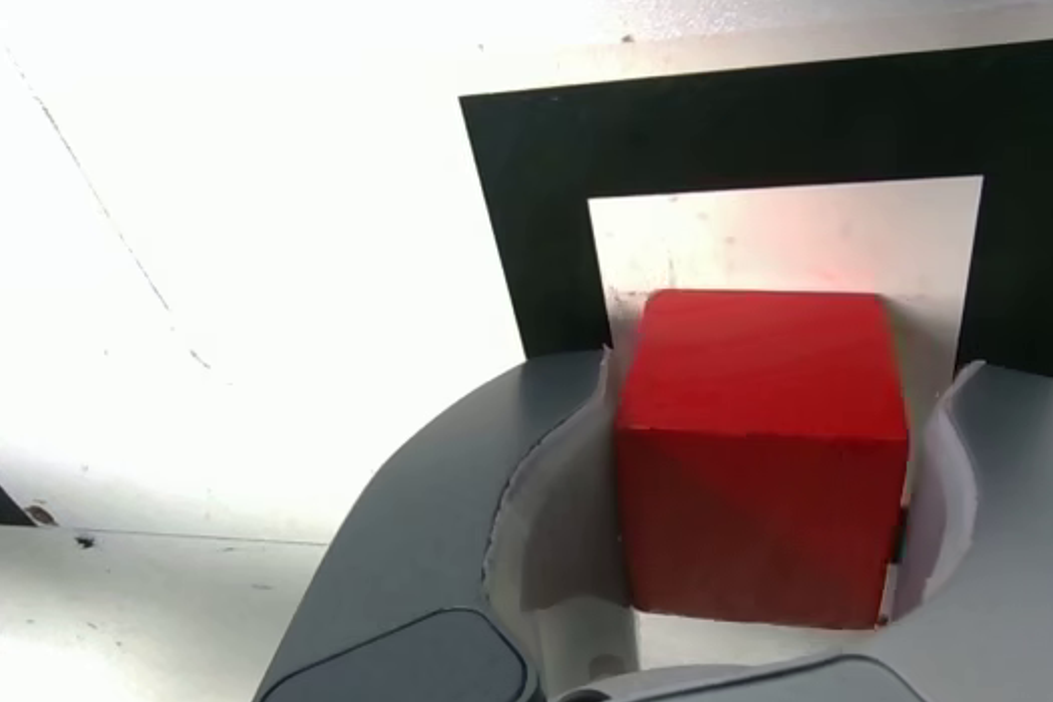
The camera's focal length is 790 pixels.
How far away does the red cube sit from the point where this was shot in inches? 4.3 inches
How wide is the red cube from the gripper's point of view in inches? 1.6 inches
